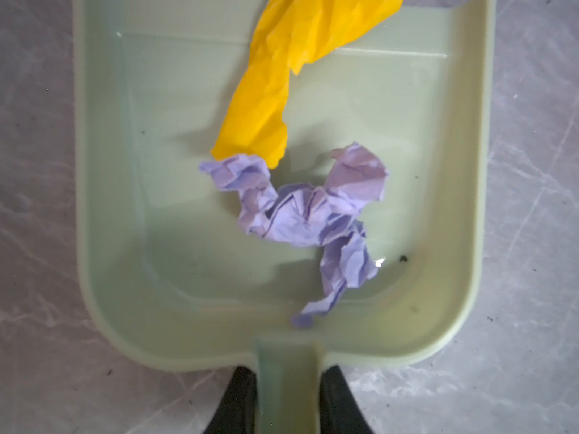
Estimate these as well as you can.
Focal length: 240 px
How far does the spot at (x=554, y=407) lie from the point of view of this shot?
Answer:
Its depth is about 4.7 in.
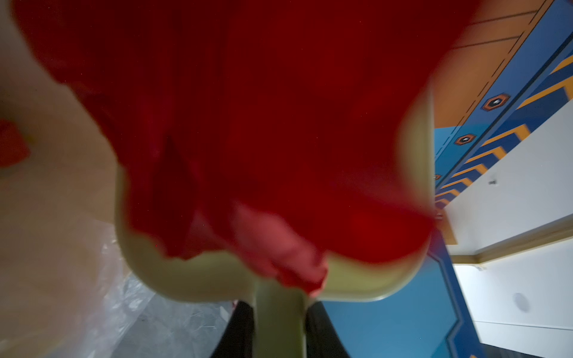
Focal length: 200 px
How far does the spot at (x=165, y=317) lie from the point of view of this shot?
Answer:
Its depth is about 19.0 in.
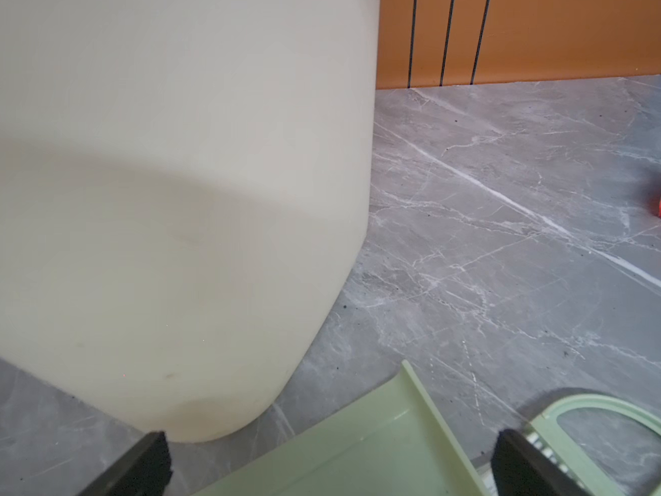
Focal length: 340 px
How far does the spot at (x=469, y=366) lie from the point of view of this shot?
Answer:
Its depth is about 6.9 in.
